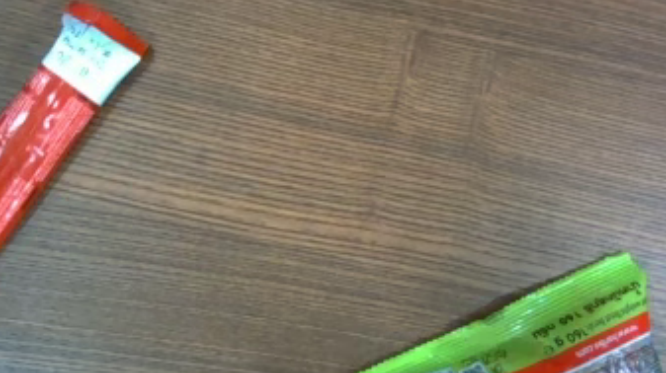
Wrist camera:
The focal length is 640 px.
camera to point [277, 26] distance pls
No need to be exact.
That's 27 centimeters.
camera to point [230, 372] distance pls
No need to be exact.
That's 27 centimeters.
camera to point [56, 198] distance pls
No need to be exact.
That's 25 centimeters.
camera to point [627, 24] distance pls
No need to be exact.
That's 30 centimeters.
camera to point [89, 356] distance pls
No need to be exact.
That's 26 centimeters.
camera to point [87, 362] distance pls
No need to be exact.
That's 25 centimeters.
